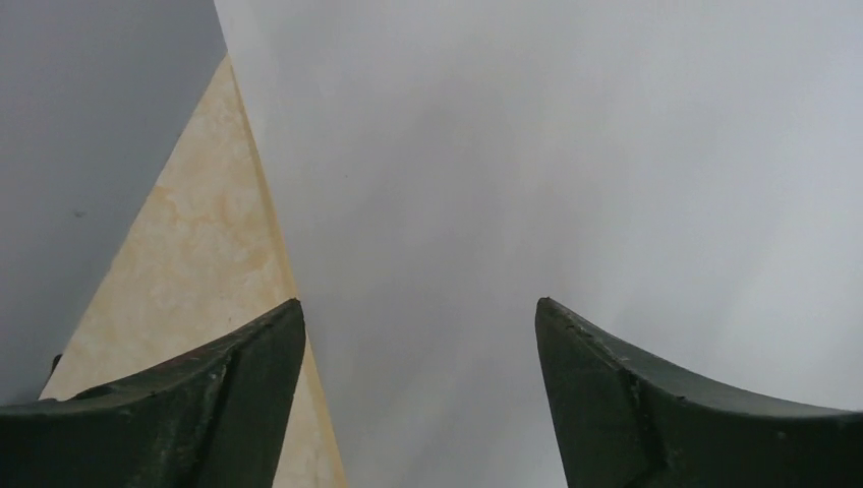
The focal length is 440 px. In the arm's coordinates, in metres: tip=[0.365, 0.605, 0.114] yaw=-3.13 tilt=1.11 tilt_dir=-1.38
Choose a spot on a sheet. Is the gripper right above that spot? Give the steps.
Sheet: pixel (591, 153)
Where the gripper would land: (478, 319)
Offset right in the image: about 0.061 m
Offset up in the image: about 0.080 m
Image right, in the arm's axes = (cos(yaw), sin(yaw)) = (cos(-3.13), sin(-3.13)) = (-1.000, -0.012)
Image up, in the arm's axes = (-sin(yaw), cos(yaw)) = (0.012, -1.000)
Move = offset right * image right + offset up * image up = 0.061 * (-1.000, -0.012) + 0.080 * (0.012, -1.000) = (-0.060, -0.081) m
Target = tip + move = (0.365, 0.605) + (-0.060, -0.081) = (0.305, 0.524) m
Length of the move = sqrt((-0.060)^2 + (-0.081)^2) = 0.101 m
Lined up (within 0.02 m)? 0.101 >= 0.02, so no
